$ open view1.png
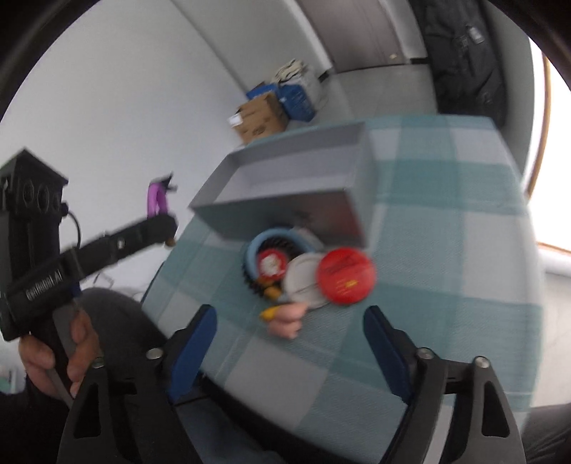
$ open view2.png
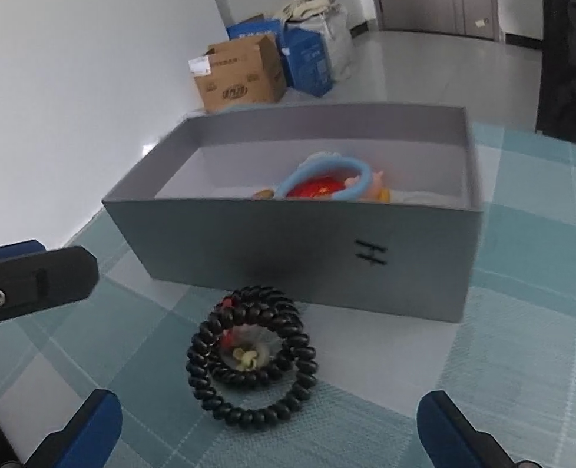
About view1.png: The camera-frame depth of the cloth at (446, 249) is 13.2 centimetres.
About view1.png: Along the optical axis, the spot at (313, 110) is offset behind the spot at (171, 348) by 123.8 centimetres.
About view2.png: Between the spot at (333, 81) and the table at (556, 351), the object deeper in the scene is the spot at (333, 81).
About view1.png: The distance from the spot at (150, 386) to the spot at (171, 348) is 2.2 centimetres.
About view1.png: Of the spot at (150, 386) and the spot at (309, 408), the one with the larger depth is the spot at (309, 408).
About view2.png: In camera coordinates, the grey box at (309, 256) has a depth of 15.1 centimetres.
